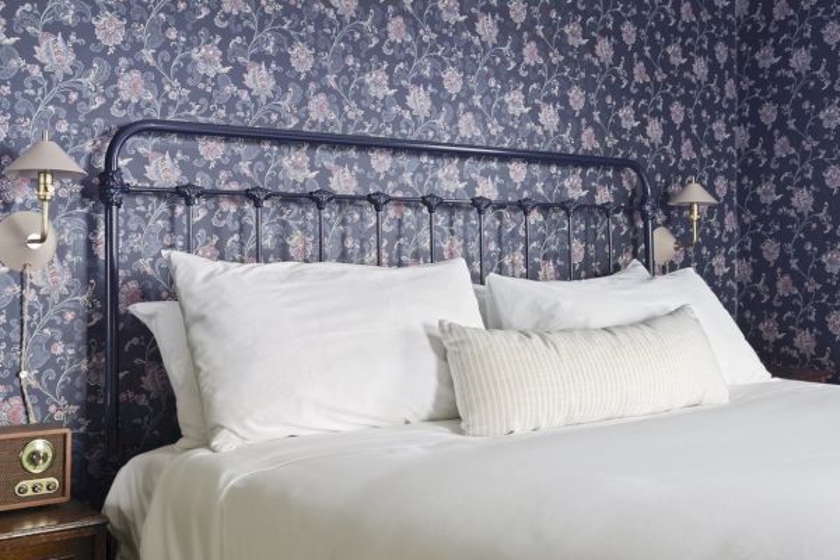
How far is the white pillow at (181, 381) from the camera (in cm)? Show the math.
Opposite edges: (151, 301), (204, 446)
Real span ≈ 37.1 cm
Apparent span = √((204 − 151)² + (446 − 301)²) = 154 px
Focal length ≈ 880 px
Depth = focal length × real span / apparent span = 880 × 37.1 / 154 = 212.0 cm
